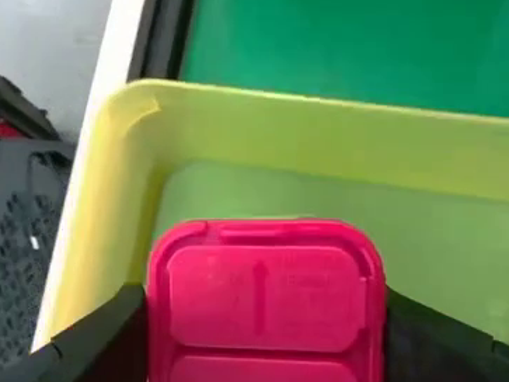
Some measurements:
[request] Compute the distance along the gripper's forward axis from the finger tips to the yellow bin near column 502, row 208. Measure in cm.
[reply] Around 9.0cm to go.
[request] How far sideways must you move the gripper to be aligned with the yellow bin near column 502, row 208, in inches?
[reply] 4.6in right, more or less.
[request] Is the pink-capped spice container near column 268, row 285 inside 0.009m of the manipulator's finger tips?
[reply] No.
